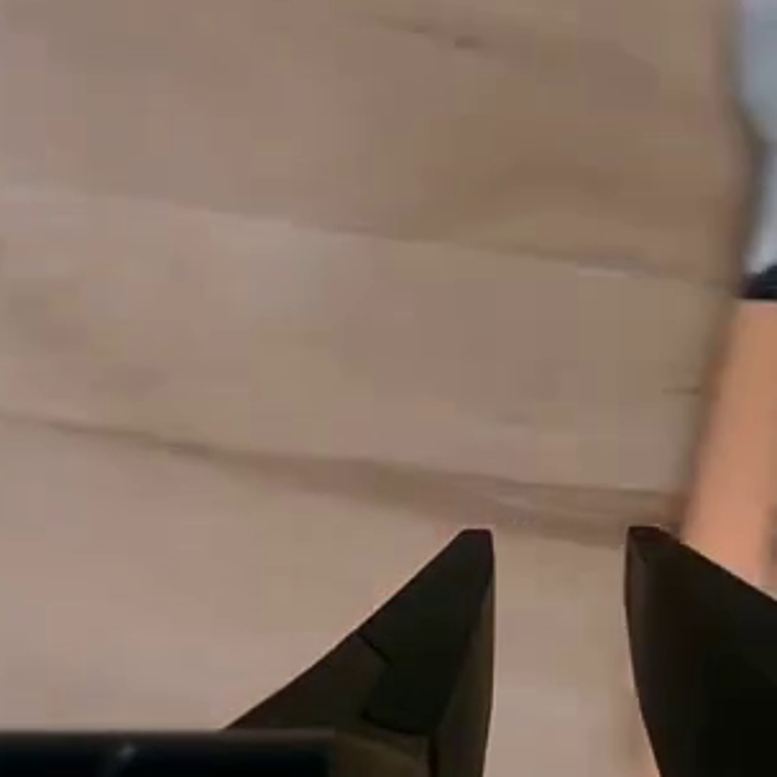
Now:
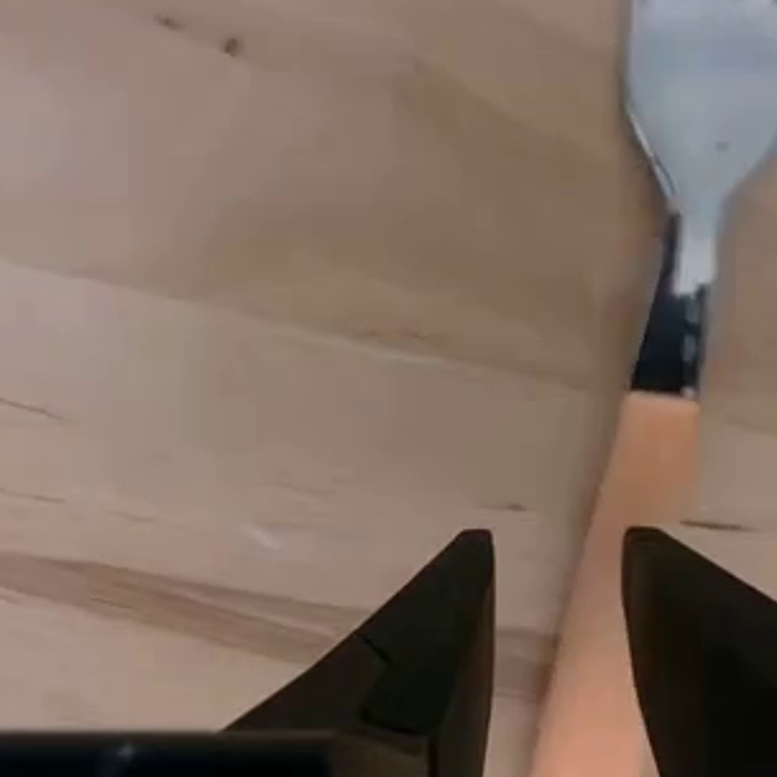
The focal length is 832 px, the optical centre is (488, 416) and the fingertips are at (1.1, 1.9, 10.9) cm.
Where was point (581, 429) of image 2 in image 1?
[703, 321]
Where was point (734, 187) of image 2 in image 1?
out of view
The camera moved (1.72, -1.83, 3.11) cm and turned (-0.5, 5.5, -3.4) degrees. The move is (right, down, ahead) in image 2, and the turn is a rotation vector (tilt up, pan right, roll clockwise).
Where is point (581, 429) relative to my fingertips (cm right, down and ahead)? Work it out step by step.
Match in image 1: (703, 321)
Lens distortion: small
Corrected for the turn = (703, 321) rotated by (0.5, -5.5, 3.4) degrees = (625, 326)
Disparity in y = 326 - 429 = -103 px
Pixels from centre = 326 - 416 = -90 px
Depth = (focal length · move down - pixels from centre · move ahead) / disparity = (832 · (-1.83) - (-90) · 3.11) / (-103) = (-1522.56 - (-279.9)) / (-103) = -1242.66 / (-103) = 12.1 cm
Right of the camera = (x - centre x) · depth / focal length = (581 - 488) · 12.1 / 832 = 1.4 cm
Down from the camera = (y - centre y) · depth / focal length = (429 - 416) · 12.1 / 832 = 0.2 cm
From the fingertips = (right, down, depth) - fingertips = (1.4, 0.2, 12.1) - (1.1, 1.9, 10.9) = (0.3, -1.7, 1.2) cm
Between the fingers? no
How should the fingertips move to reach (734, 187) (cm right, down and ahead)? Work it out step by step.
Match in image 1: out of view, so can't triangulate
Depth ≈ 11.1 cm
Right of the camera = (x - centre x) · depth / focal length = (734 - 488) · 11.1 / 832 = 3.3 cm
Down from the camera = (y - centre y) · depth / focal length = (187 - 416) · 11.1 / 832 = -3.1 cm
From the fingertips = (right, down, depth) - fingertips = (3.3, -3.1, 11.1) - (1.1, 1.9, 10.9) = (2.2, -5.0, 0.2) cm
Between the fingers? no
